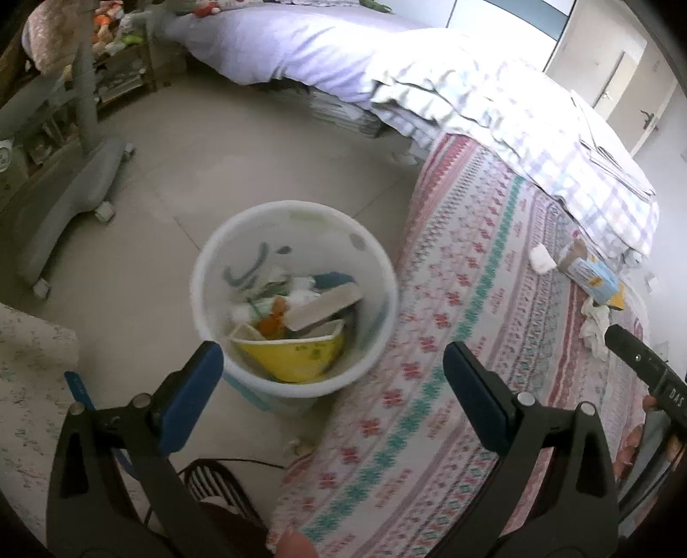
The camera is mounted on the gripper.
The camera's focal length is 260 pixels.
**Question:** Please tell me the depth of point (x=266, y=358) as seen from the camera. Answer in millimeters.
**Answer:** Approx. 281 mm

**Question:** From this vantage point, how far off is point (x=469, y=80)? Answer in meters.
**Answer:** Approx. 0.324 m

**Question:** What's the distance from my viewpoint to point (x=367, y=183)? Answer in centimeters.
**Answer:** Approx. 73.5 cm

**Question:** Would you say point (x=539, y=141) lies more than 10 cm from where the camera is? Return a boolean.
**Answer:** True

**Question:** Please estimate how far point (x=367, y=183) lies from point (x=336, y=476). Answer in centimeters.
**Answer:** Approx. 71.7 cm

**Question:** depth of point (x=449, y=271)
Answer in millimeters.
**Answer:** Approx. 248 mm

